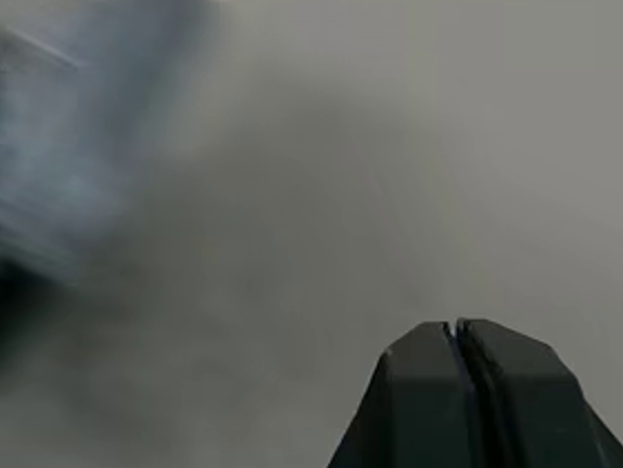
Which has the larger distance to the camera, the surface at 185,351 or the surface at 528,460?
The surface at 185,351

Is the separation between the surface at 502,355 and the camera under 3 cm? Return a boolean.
False

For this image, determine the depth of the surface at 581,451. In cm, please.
About 7 cm

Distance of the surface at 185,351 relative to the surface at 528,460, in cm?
About 11 cm

